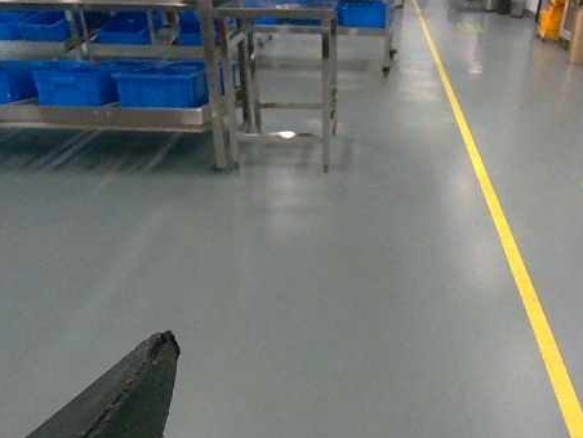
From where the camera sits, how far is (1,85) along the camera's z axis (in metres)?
2.611

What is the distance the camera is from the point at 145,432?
0.287 feet

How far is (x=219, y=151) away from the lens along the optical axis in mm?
2658

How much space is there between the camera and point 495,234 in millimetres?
2079

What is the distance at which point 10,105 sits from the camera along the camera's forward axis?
8.386 ft

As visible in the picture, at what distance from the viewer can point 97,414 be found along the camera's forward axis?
7.7 centimetres

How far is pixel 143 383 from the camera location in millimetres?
85

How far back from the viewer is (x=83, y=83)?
2517mm

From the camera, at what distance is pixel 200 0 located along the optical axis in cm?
231.3
